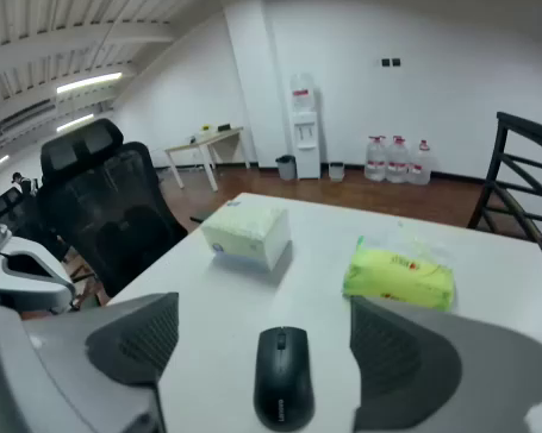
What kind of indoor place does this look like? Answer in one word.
Office
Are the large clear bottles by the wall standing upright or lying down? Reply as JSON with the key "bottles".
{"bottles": "upright"}
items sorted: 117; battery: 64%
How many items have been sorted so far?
117 items
Compute the depth of pixel x=197, y=133 in camera coordinates. Roughly is fine.
around 3.2 m
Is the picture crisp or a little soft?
A little soft and blurry
Which lies at the greater depth: pixel x=322, y=249 or pixel x=279, y=93?
pixel x=279, y=93
Say the depth of pixel x=243, y=71. Roughly is fine.
around 2.0 m
